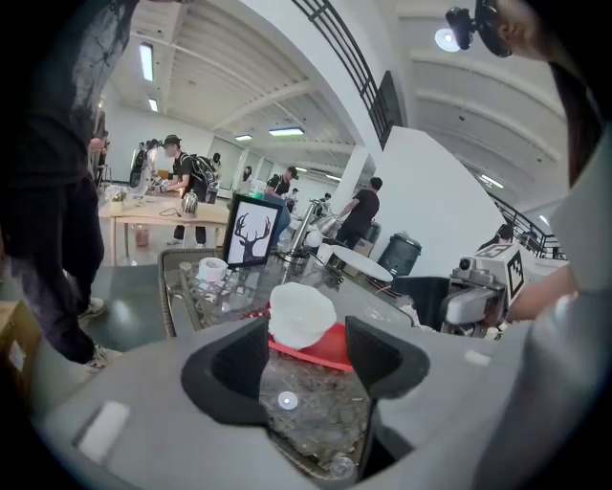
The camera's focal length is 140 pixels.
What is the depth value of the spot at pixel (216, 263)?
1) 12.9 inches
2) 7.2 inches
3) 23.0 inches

1

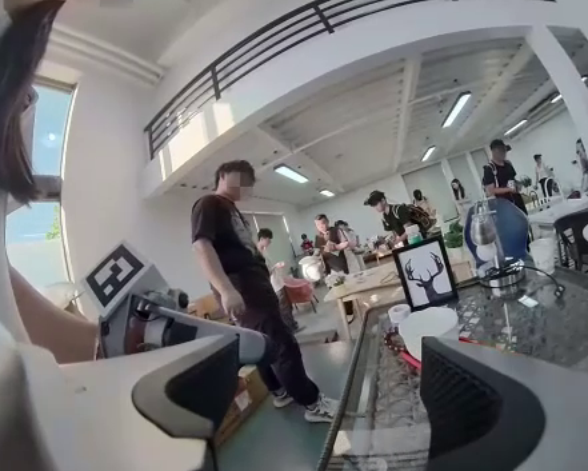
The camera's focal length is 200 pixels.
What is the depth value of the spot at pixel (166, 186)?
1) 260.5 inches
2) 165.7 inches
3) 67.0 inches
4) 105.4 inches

4

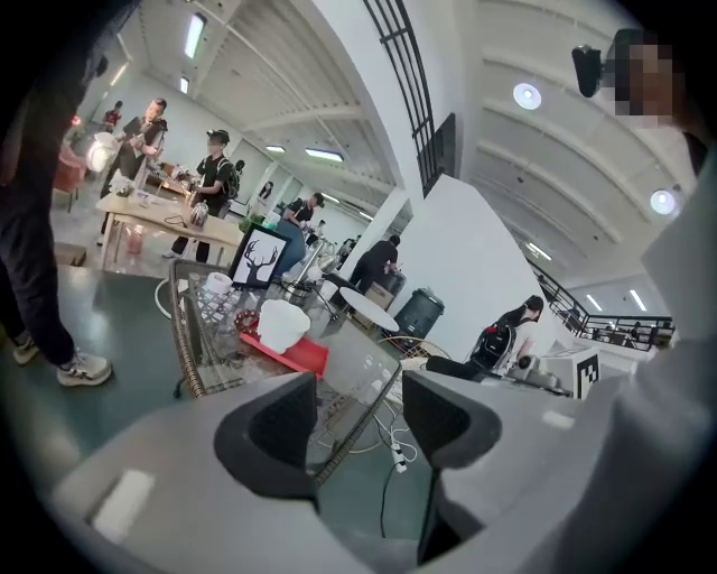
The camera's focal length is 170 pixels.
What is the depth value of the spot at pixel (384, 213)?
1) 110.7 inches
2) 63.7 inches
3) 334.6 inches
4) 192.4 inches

1

